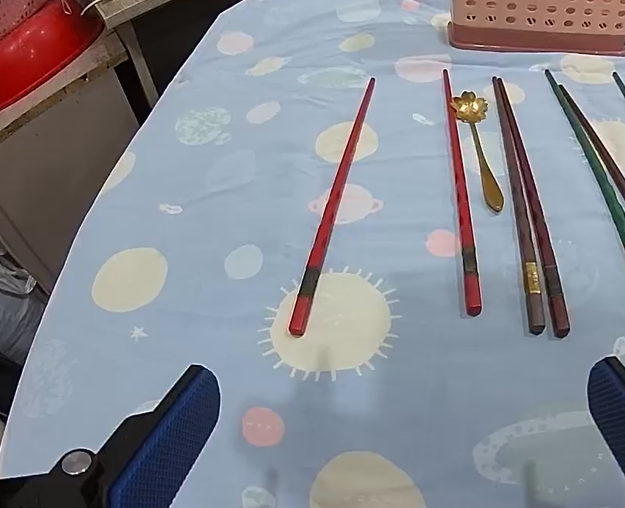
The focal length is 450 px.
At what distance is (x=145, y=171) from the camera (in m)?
0.349

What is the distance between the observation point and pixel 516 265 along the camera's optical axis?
0.744 ft

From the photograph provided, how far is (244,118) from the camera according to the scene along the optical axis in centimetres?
36.9

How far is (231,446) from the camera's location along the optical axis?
7.72 inches

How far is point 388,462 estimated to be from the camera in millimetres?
178

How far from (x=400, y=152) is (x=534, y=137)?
0.326 ft

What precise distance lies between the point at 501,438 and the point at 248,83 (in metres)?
0.367

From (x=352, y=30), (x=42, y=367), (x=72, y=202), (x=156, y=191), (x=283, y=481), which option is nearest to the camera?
(x=283, y=481)

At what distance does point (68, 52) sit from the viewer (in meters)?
0.641

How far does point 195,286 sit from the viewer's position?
10.44 inches

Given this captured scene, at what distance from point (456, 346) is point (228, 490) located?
12.8cm

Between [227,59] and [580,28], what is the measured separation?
0.364 metres

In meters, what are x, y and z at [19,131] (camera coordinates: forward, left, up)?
(0.582, 0.472, 0.178)

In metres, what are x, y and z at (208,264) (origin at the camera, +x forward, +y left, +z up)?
(0.275, 0.065, -0.007)

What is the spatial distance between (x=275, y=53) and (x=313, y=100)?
112mm

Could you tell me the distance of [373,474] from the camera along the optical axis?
17.6cm

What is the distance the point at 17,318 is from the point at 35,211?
0.206 m

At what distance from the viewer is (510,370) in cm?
19.1

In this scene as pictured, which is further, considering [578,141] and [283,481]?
[578,141]

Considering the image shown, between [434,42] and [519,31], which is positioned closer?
[519,31]

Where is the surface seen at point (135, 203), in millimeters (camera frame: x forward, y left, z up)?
(325, 137, 36)

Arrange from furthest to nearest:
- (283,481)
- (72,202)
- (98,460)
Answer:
(72,202) > (283,481) > (98,460)

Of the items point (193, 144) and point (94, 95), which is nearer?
point (193, 144)
